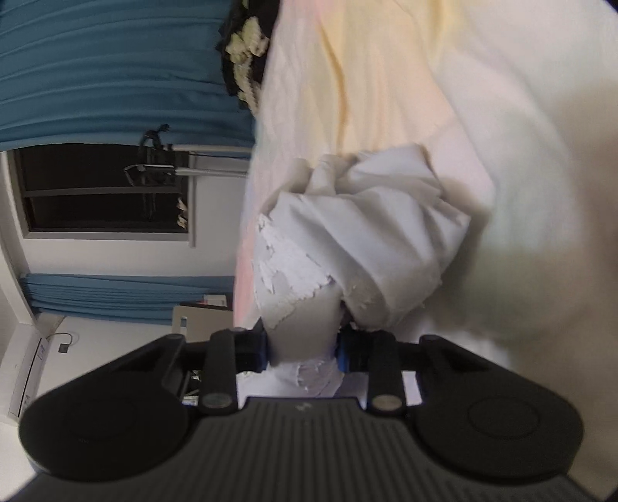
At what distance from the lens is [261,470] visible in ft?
0.13

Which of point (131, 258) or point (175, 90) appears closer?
point (175, 90)

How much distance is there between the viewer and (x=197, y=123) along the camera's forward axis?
1360mm

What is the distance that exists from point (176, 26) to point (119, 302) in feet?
6.13

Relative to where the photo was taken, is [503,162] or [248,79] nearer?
[503,162]

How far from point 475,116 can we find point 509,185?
0.04m

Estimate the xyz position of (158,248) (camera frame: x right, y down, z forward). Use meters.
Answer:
(-0.988, -0.009, 1.800)

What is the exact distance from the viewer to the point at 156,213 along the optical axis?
5.915ft

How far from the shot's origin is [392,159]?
125mm

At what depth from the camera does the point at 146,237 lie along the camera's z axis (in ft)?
5.76

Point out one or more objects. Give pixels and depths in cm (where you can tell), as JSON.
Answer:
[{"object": "bedsheet", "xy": [425, 77], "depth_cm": 13.0}, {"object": "dark window", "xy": [96, 189]}]

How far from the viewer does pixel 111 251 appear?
5.566ft

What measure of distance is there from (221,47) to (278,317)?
1561 millimetres

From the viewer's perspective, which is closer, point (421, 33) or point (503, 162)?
point (503, 162)

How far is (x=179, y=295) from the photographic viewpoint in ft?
6.31

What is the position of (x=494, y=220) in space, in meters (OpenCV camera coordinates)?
(0.079, -0.012, 0.099)

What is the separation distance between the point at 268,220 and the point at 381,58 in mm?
148

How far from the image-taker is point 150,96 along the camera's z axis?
122.9 centimetres
